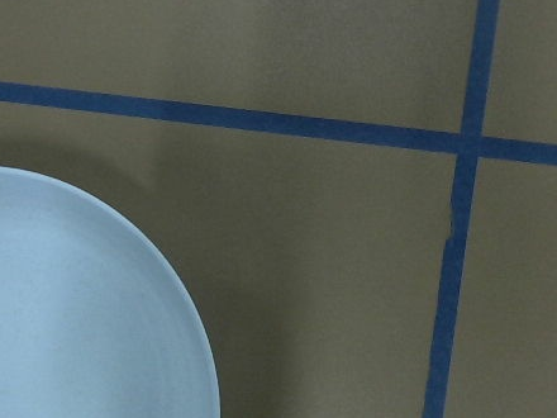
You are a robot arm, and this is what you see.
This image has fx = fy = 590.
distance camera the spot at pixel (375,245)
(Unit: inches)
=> about 11.3 in
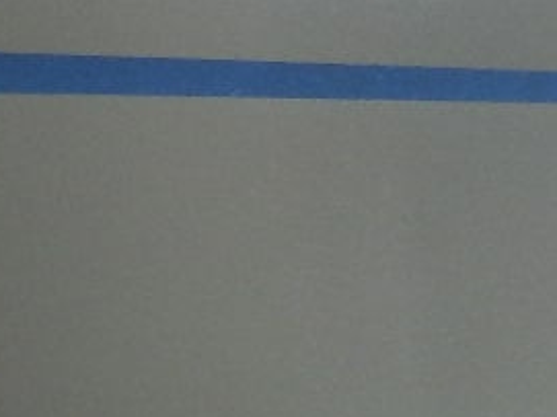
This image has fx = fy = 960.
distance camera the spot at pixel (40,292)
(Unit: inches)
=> about 9.6 in
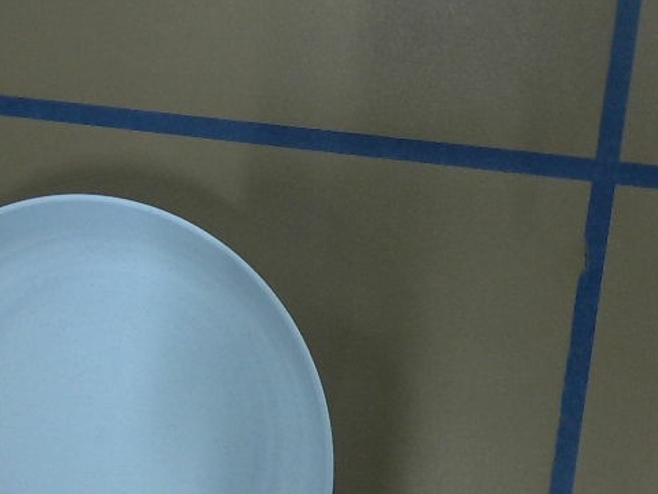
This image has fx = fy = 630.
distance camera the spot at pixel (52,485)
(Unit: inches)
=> about 11.7 in
